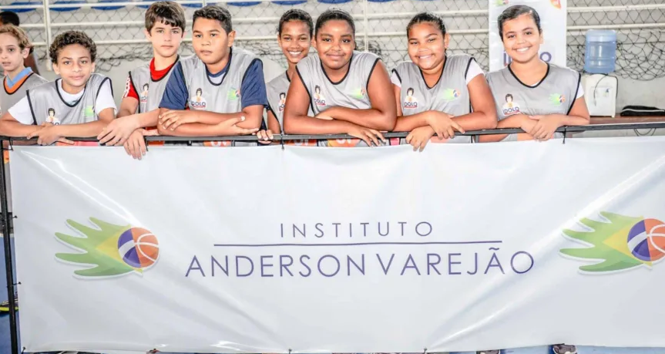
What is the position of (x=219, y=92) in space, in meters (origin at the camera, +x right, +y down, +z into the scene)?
(-0.58, -0.43, 3.54)

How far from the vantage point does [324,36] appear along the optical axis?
11.3ft

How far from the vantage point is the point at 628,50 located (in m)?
9.28

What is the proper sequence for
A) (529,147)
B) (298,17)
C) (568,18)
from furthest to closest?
(568,18) > (298,17) > (529,147)

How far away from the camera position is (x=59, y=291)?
331 centimetres

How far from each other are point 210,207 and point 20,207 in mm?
938

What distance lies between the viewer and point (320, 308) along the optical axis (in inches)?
125

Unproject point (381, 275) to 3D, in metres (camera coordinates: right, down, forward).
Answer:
(0.23, 0.45, 3.11)

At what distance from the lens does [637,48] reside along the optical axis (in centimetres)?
929

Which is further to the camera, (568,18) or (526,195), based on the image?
(568,18)

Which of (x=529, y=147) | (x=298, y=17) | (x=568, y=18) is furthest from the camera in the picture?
(x=568, y=18)

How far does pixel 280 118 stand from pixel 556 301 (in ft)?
6.34

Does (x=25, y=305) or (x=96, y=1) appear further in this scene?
(x=96, y=1)

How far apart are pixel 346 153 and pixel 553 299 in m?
1.16

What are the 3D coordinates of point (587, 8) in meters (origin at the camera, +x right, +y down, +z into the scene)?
(3.26, -2.15, 8.66)

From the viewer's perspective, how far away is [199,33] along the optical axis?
11.6 feet

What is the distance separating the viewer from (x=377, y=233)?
3092mm

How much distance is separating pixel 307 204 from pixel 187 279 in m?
0.67

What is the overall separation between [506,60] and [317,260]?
530 cm

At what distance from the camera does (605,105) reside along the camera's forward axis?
8873 mm

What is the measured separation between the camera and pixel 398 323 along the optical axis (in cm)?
314

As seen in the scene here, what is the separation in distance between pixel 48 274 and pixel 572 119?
2.63 metres
